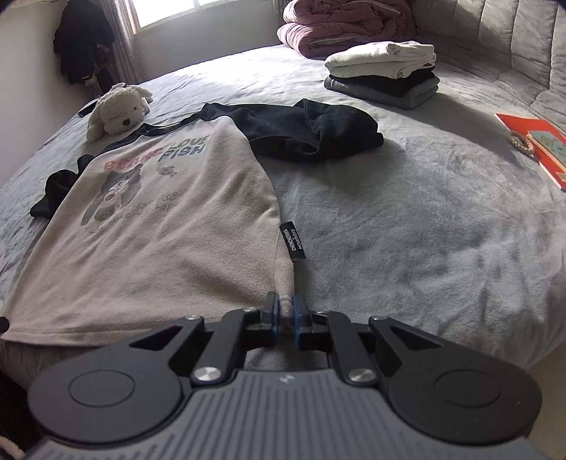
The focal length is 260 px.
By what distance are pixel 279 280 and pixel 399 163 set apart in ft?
0.664

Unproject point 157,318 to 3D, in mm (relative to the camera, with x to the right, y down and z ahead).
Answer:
(-85, 55, 155)

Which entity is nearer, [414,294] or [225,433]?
[225,433]

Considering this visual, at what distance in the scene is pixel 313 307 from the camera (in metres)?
0.170

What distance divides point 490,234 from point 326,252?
0.153 metres

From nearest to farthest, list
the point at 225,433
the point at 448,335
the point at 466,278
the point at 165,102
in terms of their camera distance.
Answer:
the point at 225,433
the point at 448,335
the point at 466,278
the point at 165,102

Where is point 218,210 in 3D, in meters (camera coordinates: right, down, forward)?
(-0.062, -0.024, 0.244)

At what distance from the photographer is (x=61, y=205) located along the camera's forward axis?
293 mm

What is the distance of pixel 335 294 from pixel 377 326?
0.092 metres

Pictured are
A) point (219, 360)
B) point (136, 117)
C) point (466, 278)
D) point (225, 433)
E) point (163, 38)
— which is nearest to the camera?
point (225, 433)

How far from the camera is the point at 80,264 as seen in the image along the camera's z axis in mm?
228

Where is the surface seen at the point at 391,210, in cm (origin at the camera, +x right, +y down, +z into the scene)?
(9.5, -2.2, 22.0)

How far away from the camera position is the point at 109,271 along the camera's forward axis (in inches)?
8.42

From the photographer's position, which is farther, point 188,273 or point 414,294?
point 188,273

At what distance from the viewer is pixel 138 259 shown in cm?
22.0

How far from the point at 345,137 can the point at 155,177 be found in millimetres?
250

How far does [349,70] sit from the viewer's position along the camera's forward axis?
420 millimetres

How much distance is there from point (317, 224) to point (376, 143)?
0.484 feet

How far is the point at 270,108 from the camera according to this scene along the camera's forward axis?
0.401 meters

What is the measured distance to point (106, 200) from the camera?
30.8 centimetres

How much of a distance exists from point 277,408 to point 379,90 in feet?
1.588

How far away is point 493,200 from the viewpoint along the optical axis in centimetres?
20.6
